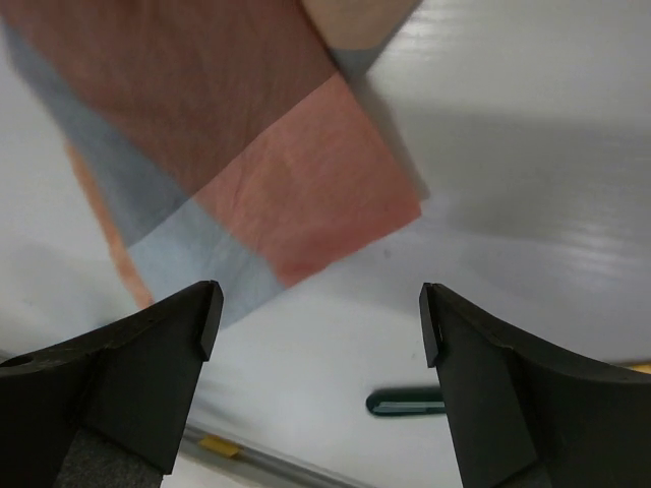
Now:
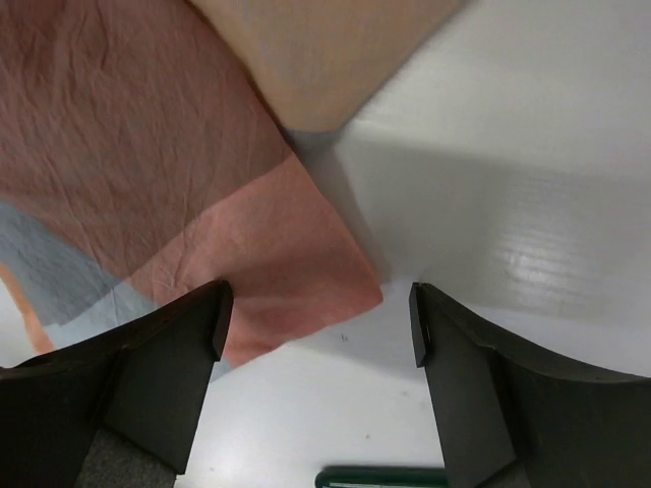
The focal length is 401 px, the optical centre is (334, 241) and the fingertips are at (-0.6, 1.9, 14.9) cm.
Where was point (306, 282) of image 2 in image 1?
[350, 200]
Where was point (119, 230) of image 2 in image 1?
[189, 149]
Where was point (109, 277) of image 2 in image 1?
[179, 193]
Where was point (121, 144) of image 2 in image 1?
[194, 67]
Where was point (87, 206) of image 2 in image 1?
[165, 125]
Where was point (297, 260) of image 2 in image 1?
[342, 178]
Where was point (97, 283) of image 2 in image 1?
[169, 198]
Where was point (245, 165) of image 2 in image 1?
[296, 85]
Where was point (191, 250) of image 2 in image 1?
[249, 171]
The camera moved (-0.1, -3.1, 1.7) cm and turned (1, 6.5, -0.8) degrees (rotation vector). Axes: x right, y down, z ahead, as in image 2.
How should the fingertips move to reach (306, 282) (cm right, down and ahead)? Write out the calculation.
Same point in image 1: (350, 200)
Lens distortion: small
Without the rotation = (350, 200) rotated by (-1, -6.5, 0.8) degrees = (305, 207)
Parallax in y = 207 − 282 = -75 px
Pixels from centre = 207 − 241 = -34 px
Depth = (focal length × move down − pixels from centre × move ahead) / parallax = (401 × (-3.1) − (-34) × 1.7) / (-75) = (-1243.1 − (-57.8)) / (-75) = -1185.3 / (-75) = 15.8 cm
Right of the camera = (x − centre x) × depth / focal length = (306 − 334) × 15.8 / 401 = -1.1 cm
Down from the camera = (y − centre y) × depth / focal length = (282 − 241) × 15.8 / 401 = 1.6 cm
From the fingertips = (right, down, depth) − fingertips = (-1.1, 1.6, 15.8) − (-0.6, 1.9, 14.9) = (-0.5, -0.3, 0.9) cm
Is that point where the fingertips would close? maybe
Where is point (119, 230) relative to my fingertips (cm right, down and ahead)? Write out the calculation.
Same point in image 1: (189, 149)
Lens distortion: small
Without the rotation = (189, 149) rotated by (-1, -6.5, 0.8) degrees = (137, 150)
Parallax in y = 150 − 230 = -80 px
Pixels from centre = 150 − 241 = -91 px
Depth = (focal length × move down − pixels from centre × move ahead) / parallax = (401 × (-3.1) − (-91) × 1.7) / (-80) = (-1243.1 − (-154.7)) / (-80) = -1088.4 / (-80) = 13.6 cm
Right of the camera = (x − centre x) × depth / focal length = (119 − 334) × 13.6 / 401 = -7.3 cm
Down from the camera = (y − centre y) × depth / focal length = (230 − 241) × 13.6 / 401 = -0.4 cm
From the fingertips = (right, down, depth) − fingertips = (-7.3, -0.4, 13.6) − (-0.6, 1.9, 14.9) = (-6.7, -2.3, -1.3) cm
Is that point where the fingertips would close? no
